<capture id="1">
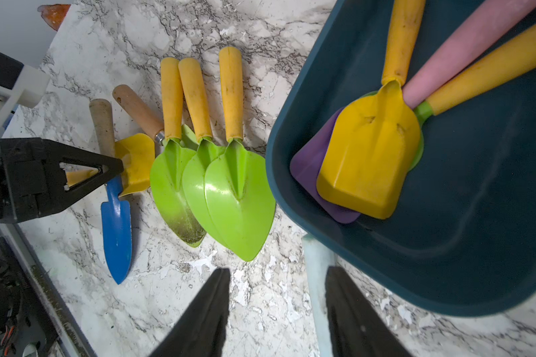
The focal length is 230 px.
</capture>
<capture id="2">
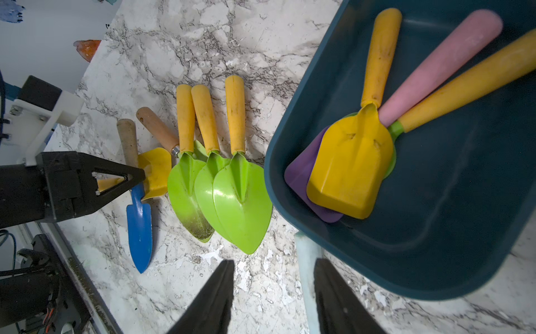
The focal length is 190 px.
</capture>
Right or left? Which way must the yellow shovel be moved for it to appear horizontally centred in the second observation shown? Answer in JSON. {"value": "left"}
